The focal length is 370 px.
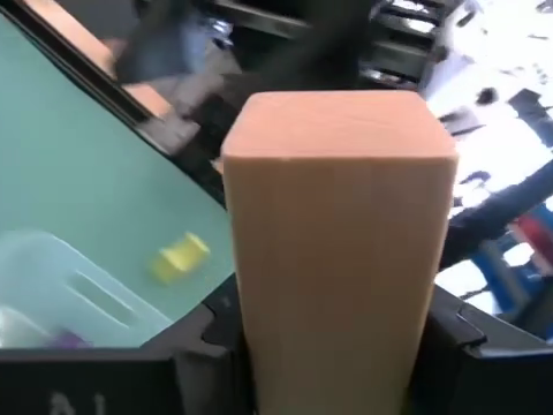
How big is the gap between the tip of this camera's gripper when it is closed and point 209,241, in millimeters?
396

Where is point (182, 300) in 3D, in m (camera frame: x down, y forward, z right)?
(0.100, 0.401, -0.101)

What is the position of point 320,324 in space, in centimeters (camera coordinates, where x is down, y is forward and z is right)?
(1.9, 6.1, 0.7)

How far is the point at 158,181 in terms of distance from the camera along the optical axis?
49.7 centimetres

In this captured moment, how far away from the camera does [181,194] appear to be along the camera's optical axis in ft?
1.687

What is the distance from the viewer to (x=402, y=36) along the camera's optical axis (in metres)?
0.172

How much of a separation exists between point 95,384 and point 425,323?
0.055m

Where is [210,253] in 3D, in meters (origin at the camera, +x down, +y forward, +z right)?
(0.058, 0.479, -0.085)

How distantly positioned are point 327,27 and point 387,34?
3.2cm

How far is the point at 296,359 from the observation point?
6.5 cm

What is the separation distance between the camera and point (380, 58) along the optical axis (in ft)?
0.576

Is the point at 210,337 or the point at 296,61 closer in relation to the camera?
the point at 210,337

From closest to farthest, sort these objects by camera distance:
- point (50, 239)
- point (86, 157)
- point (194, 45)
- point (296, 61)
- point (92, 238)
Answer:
1. point (296, 61)
2. point (194, 45)
3. point (50, 239)
4. point (92, 238)
5. point (86, 157)

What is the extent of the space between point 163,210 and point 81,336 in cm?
20.5

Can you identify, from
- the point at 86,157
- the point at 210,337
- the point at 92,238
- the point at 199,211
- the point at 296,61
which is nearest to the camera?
the point at 210,337

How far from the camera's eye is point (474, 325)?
6.4 centimetres

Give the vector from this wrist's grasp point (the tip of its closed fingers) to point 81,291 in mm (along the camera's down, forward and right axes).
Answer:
(41, 162, -154)

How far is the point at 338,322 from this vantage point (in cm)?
6.1

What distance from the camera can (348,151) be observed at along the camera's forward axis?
0.048 metres

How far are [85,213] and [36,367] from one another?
38.8 cm

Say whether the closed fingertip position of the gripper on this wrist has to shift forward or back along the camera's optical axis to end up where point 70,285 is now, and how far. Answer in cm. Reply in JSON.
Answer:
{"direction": "forward", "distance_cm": 16.0}

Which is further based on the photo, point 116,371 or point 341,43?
point 341,43

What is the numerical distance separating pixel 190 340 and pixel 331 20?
147mm

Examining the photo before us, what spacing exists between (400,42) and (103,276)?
0.240 m

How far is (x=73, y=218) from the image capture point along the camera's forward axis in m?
0.370

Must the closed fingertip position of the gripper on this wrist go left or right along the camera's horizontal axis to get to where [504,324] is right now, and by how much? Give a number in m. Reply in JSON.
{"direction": "right", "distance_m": 0.028}
